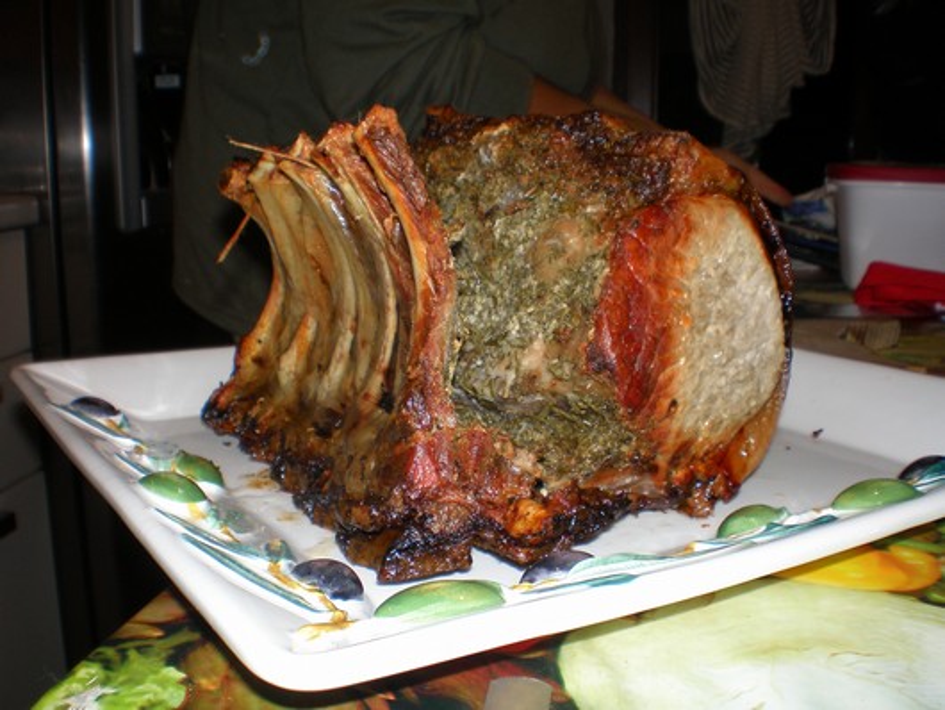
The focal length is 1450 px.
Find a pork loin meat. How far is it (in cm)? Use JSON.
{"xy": [503, 332], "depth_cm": 61.1}
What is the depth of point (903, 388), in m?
0.69
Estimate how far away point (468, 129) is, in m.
0.65
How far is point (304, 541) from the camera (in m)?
0.60
